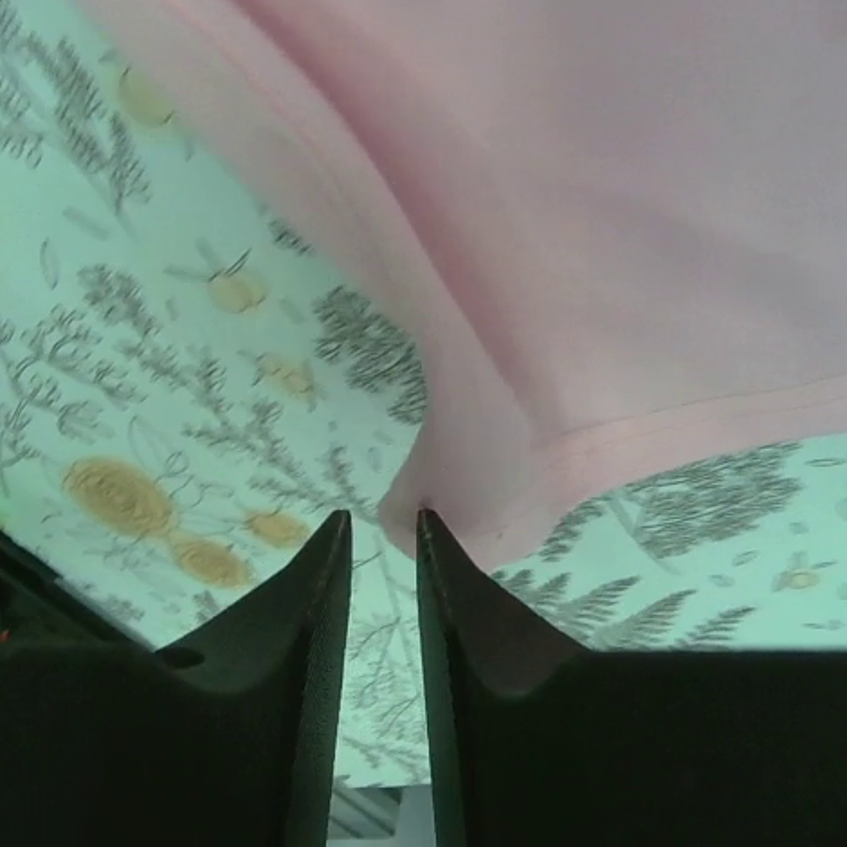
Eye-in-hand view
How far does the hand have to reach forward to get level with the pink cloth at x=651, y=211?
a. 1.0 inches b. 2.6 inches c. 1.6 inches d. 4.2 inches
c.
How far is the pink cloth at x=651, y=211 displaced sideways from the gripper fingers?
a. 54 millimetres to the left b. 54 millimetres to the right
b.
